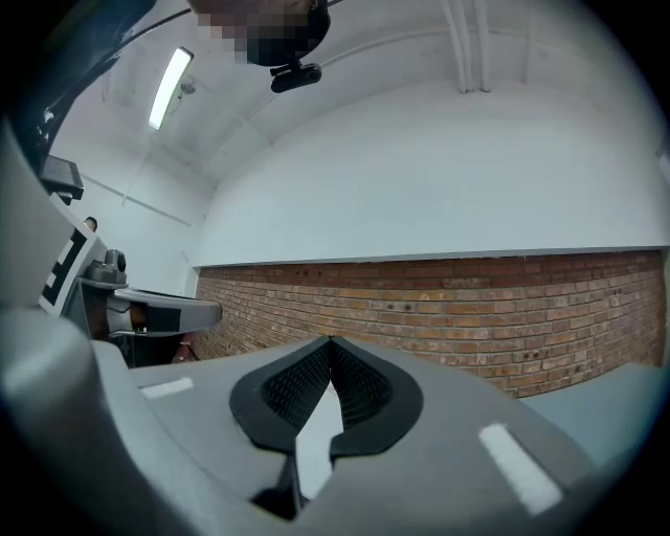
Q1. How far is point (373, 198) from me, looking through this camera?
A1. 77.2 cm

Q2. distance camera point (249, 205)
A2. 139.3 cm

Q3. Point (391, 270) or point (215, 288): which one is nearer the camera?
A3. point (391, 270)

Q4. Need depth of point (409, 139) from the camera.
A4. 75.7 cm

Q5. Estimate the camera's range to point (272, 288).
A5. 114.3 cm

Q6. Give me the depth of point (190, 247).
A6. 201.3 cm

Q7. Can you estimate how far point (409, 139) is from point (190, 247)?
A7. 310.5 cm

